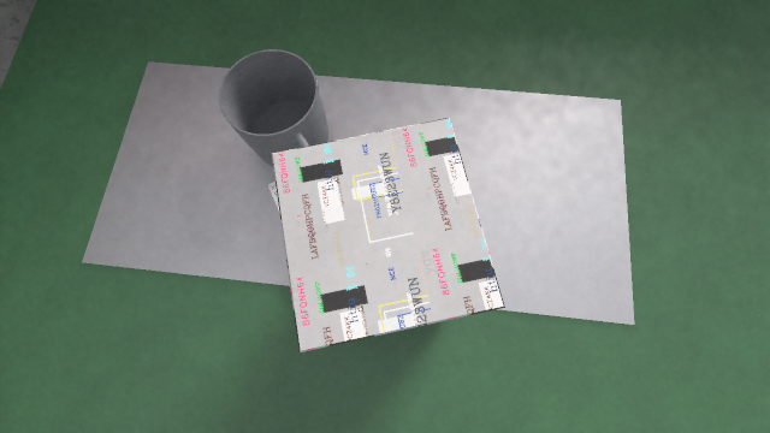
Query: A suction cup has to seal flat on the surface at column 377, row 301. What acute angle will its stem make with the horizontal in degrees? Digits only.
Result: 90
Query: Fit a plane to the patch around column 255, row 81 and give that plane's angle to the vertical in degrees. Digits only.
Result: 2
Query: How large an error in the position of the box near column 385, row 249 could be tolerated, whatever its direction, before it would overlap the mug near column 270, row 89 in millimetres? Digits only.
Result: 66
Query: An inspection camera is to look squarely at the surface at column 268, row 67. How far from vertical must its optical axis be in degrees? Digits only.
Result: 89
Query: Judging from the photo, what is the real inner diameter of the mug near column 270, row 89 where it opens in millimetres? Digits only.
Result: 95
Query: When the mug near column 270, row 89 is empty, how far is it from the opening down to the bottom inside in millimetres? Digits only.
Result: 85
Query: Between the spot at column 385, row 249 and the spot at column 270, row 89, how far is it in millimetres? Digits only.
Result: 341
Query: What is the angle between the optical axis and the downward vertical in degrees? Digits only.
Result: 16
